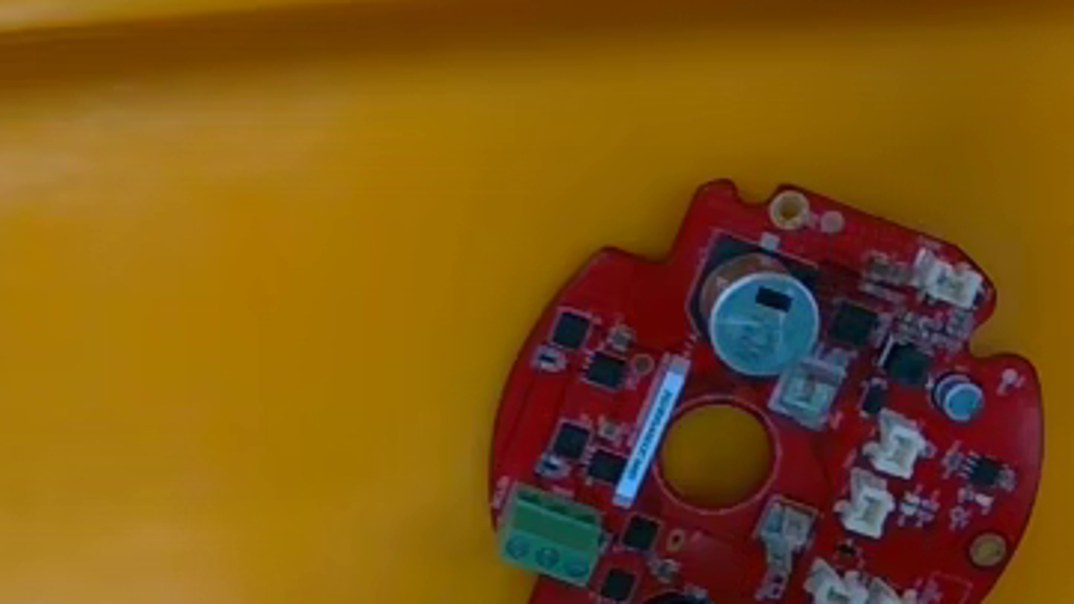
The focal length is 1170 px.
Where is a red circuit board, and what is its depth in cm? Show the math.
Position in the image: (599, 358)
Edges: (506, 389), (1031, 505)
Size in the image = sqrt((1031 - 506)^2 + (505 - 389)^2) = 538 px
Physical size: about 9.2 cm
Distance from the camera = focal length * physical size / size in the image = 1170 * 9.2 / 538 = 20.0 cm
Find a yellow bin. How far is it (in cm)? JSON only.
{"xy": [197, 13], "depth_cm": 11.3}
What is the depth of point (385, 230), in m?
0.187
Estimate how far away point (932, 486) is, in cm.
19.7
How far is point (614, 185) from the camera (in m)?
0.187
